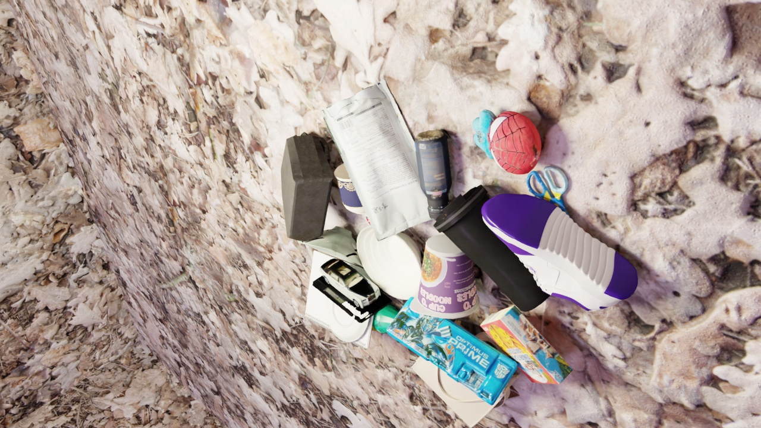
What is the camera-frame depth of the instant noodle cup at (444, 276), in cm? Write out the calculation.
Edge pixels: (443, 233), (443, 318)
Physical size parallel to the image plane ≈ 15.7 cm
Apparent size = 318 − 233 = 85 px
Focal length ≈ 550 px
Distance = focal length × physical size / apparent size = 550 × 15.7 / 85 = 101.6 cm
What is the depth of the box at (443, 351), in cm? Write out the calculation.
Edge pixels: (398, 312), (506, 386)
Physical size parallel to the image plane ≈ 25.5 cm
Apparent size = √((506 − 398)² + (386 − 312)²) = 131 px
Distance = focal length × physical size / apparent size = 550 × 25.5 / 131 = 107.1 cm
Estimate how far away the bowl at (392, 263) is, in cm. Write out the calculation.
Edge pixels: (400, 233), (400, 299)
Physical size parallel to the image plane ≈ 13.9 cm
Apparent size = 299 − 233 = 66 px
Distance = focal length × physical size / apparent size = 550 × 13.9 / 66 = 115.8 cm
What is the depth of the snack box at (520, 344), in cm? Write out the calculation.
Edge pixels: (494, 313), (560, 382)
Physical size parallel to the image plane ≈ 17.0 cm
Apparent size = √((560 − 494)² + (382 − 313)²) = 95 px
Distance = focal length × physical size / apparent size = 550 × 17.0 / 95 = 98.4 cm
